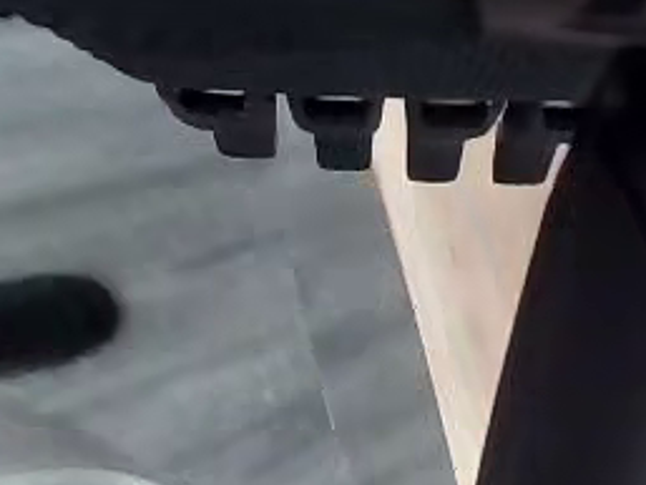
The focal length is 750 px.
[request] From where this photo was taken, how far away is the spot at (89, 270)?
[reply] ~603 mm
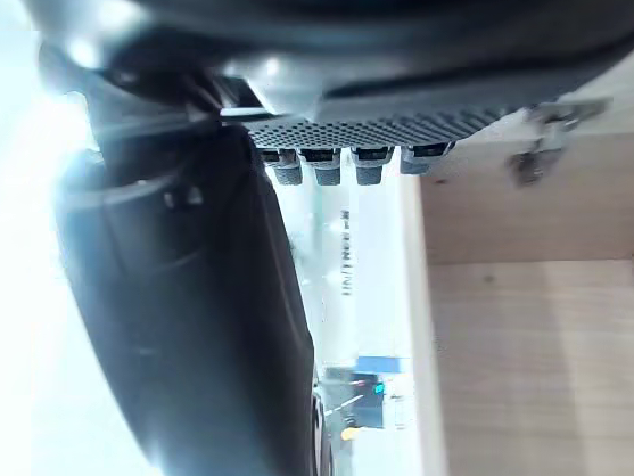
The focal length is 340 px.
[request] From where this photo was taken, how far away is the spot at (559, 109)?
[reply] ~232 mm
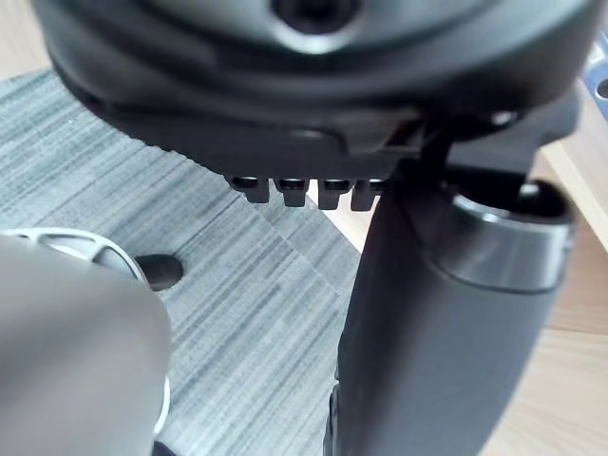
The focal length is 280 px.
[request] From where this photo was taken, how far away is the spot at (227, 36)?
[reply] ~36 mm
